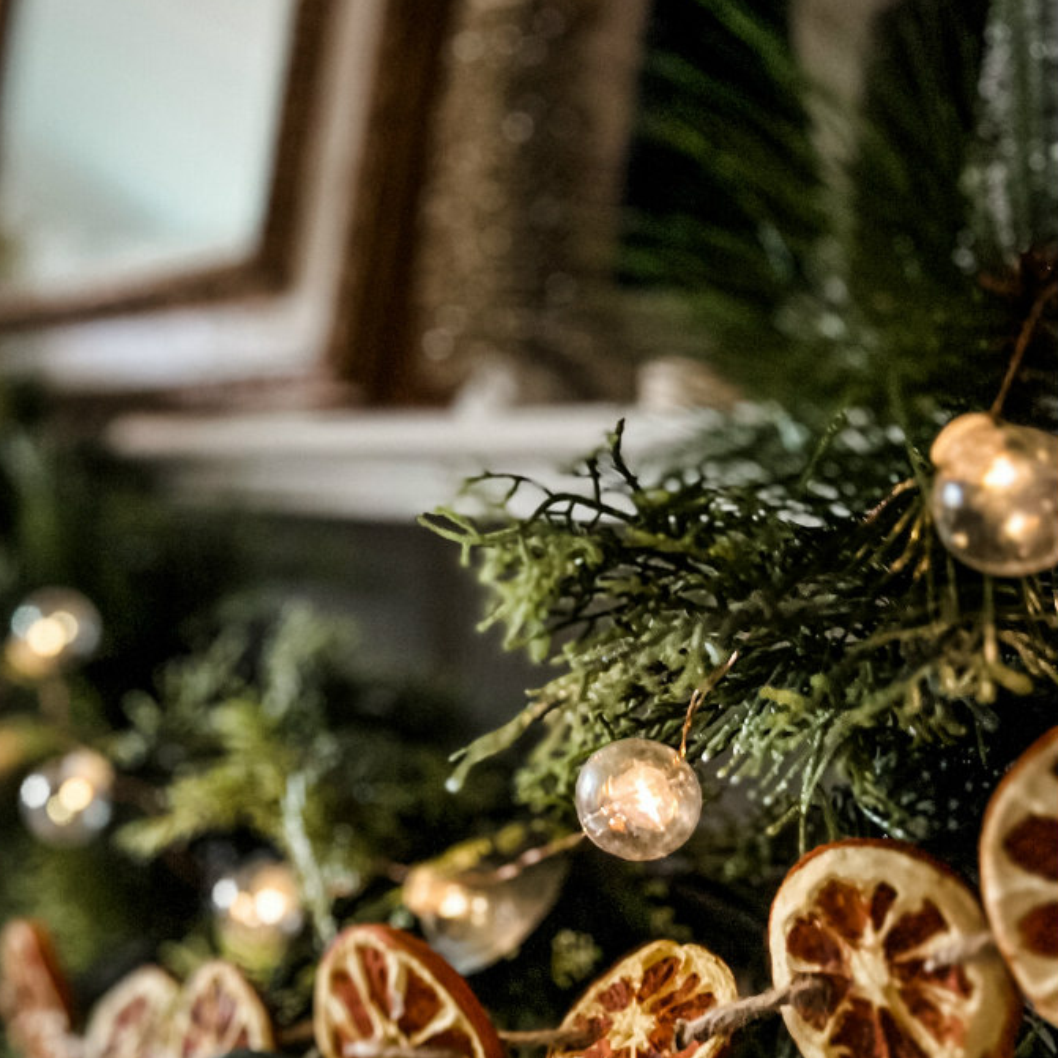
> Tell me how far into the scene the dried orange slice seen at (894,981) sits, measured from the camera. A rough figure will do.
That's 15 in.
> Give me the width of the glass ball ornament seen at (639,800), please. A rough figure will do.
Approximately 1 in.
